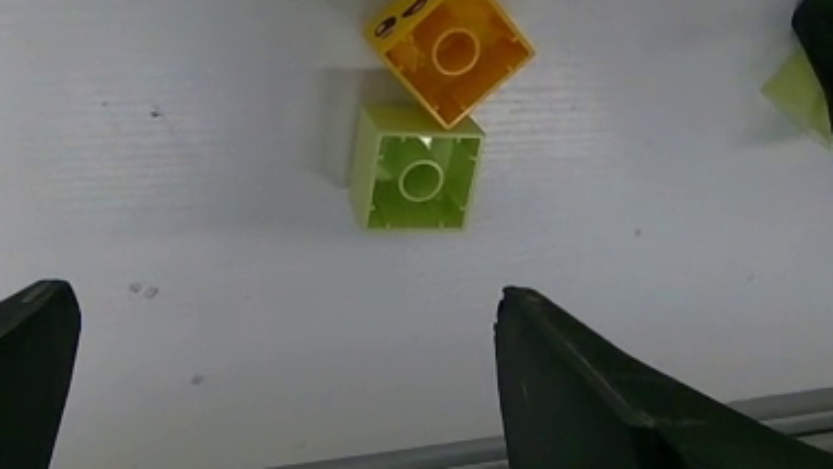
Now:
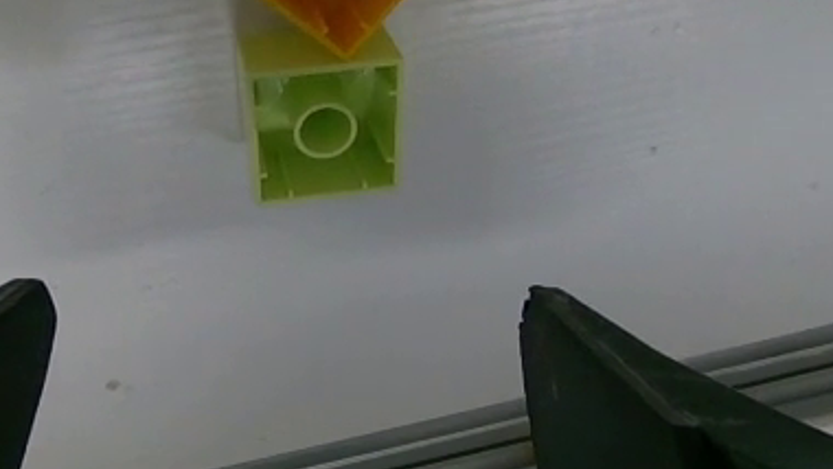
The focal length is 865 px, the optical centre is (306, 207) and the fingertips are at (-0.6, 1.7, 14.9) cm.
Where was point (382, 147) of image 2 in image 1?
[456, 201]
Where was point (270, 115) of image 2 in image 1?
[384, 164]
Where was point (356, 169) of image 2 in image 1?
[435, 214]
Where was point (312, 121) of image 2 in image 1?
[413, 172]
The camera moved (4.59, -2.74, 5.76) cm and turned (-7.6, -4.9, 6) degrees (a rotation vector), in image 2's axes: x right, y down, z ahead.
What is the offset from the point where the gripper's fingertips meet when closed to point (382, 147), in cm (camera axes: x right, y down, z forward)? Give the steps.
In image 1: (456, 201)
Lens distortion: small
Corrected for the turn = (456, 201) rotated by (7.6, 4.9, -6) degrees = (528, 64)
Parallax in x = 528 - 382 = 146 px
Pixels from centre = 528 - 306 = 222 px
Depth = (focal length * move right - pixels from centre * move ahead) / parallax = (865 * 4.59 - 222 * 5.76) / 146 = (3970.35 - 1278.72) / 146 = 2691.63 / 146 = 18.4 cm
Right of the camera = (x - centre x) * depth / focal length = (382 - 306) * 18.4 / 865 = 1.6 cm
Down from the camera = (y - centre y) * depth / focal length = (147 - 207) * 18.4 / 865 = -1.3 cm
Offset = (right, down, depth) - fingertips = (1.6, -1.3, 18.4) - (-0.6, 1.7, 14.9) = (2.2, -3.0, 3.5) cm
Between the fingers? no
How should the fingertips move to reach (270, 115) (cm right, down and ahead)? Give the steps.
In image 1: (384, 164)
Lens distortion: small
Corrected for the turn = (384, 164) rotated by (7.6, 4.9, -6) degrees = (450, 34)
Parallax in x = 450 - 270 = 180 px
Pixels from centre = 450 - 306 = 144 px
Depth = (focal length * move right - pixels from centre * move ahead) / parallax = (865 * 4.59 - 144 * 5.76) / 180 = (3970.35 - 829.44) / 180 = 3140.91 / 180 = 17.4 cm
Right of the camera = (x - centre x) * depth / focal length = (270 - 306) * 17.4 / 865 = -0.7 cm
Down from the camera = (y - centre y) * depth / focal length = (115 - 207) * 17.4 / 865 = -1.9 cm
Offset = (right, down, depth) - fingertips = (-0.7, -1.9, 17.4) - (-0.6, 1.7, 14.9) = (-0.1, -3.6, 2.5) cm
Between the fingers? no
